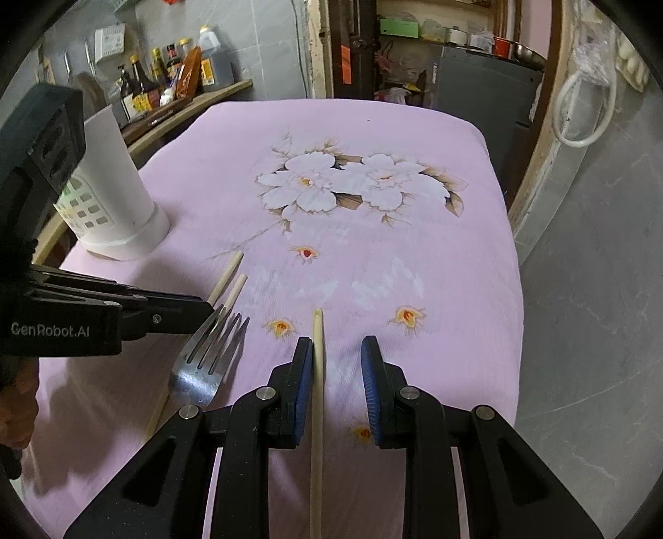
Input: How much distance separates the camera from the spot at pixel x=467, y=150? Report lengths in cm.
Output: 24.1 centimetres
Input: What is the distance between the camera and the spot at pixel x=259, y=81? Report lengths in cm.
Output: 60.9 centimetres
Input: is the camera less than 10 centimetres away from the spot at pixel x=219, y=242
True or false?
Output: false
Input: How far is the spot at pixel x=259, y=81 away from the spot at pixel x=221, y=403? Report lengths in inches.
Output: 34.6 inches
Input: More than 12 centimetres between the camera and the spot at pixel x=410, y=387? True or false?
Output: false
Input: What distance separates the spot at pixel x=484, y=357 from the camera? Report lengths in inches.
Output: 4.5 inches
